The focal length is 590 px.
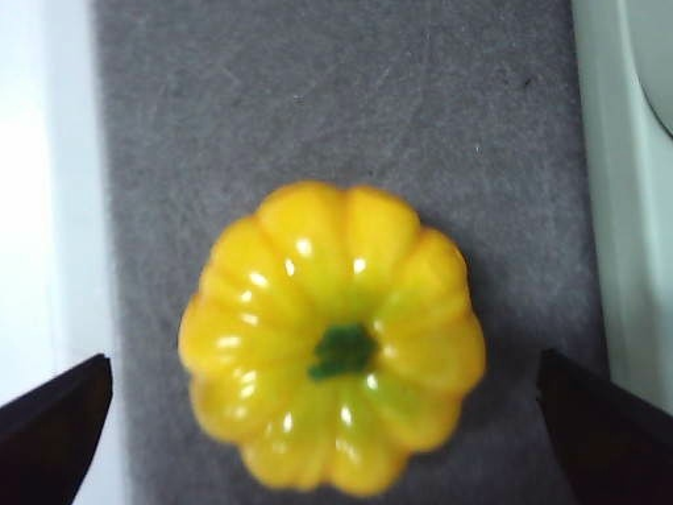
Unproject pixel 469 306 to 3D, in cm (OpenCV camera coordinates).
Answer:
(3.5, 1.4, 15.7)

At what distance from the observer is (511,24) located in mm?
199

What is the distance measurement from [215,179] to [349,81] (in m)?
0.056

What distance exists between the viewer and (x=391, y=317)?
149 mm

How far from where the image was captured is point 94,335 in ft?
0.628

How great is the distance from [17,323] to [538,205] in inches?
6.84

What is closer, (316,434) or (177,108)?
(316,434)

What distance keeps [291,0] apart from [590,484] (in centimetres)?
16.5

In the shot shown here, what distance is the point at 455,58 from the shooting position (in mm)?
198

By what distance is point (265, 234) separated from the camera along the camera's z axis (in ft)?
0.497

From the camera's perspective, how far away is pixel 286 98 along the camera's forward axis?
7.69 inches

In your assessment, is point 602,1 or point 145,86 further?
point 145,86

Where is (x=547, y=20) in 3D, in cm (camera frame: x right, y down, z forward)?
(7.1, -7.8, 20.0)

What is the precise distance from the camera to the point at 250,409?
144 mm

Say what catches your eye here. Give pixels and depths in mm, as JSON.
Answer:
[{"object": "worktop", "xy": [328, 62], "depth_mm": 196}]

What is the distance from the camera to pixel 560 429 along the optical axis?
113 mm

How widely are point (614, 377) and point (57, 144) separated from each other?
18.5cm

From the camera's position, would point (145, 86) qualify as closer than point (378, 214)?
No
